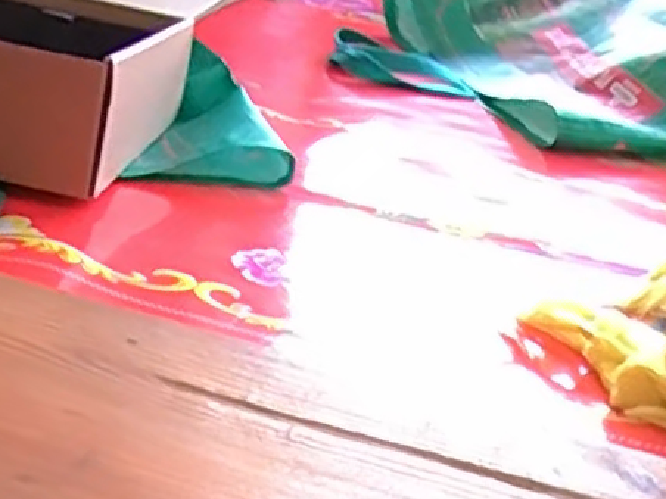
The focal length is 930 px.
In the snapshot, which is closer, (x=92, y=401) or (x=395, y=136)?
(x=92, y=401)

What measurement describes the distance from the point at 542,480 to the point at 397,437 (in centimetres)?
5.5

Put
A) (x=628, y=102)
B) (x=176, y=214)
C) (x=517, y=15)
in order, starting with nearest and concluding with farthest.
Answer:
(x=176, y=214) < (x=628, y=102) < (x=517, y=15)

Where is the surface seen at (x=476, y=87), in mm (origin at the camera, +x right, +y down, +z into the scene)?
(160, -183, 1065)

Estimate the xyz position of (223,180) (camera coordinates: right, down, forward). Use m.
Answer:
(-0.075, -0.047, 0.629)

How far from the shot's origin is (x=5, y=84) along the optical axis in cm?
53.8

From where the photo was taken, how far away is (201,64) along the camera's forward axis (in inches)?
30.52

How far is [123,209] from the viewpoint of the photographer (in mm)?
573

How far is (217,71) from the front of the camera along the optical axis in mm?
784

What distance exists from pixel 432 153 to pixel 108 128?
14.39 inches

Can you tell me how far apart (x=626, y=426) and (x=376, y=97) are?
22.77 inches

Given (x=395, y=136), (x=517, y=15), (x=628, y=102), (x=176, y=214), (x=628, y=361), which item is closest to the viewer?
(x=628, y=361)

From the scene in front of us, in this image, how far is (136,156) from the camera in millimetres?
621

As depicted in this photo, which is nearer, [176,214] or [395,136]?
[176,214]

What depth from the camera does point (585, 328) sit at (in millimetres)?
489

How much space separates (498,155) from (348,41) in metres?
0.261

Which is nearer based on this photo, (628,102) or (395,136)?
(395,136)

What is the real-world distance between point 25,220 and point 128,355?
172 mm

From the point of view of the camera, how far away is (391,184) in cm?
73.1

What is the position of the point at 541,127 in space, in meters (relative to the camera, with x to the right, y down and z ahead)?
(0.195, -0.116, 0.900)

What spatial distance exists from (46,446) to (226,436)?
6.3 centimetres

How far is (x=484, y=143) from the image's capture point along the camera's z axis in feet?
2.913

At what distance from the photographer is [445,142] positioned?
867 millimetres
